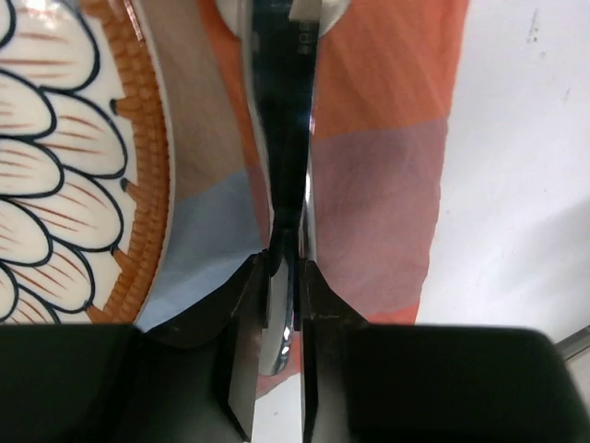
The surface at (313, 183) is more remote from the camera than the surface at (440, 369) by 4.6 in.
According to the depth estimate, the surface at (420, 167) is 6.6 in from the camera.
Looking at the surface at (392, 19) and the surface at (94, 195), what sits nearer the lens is the surface at (94, 195).
